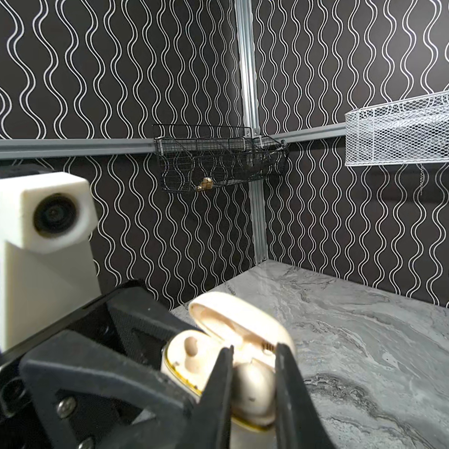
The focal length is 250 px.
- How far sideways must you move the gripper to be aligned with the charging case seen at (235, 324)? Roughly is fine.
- 7 mm left
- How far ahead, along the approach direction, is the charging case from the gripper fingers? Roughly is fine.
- 15 mm
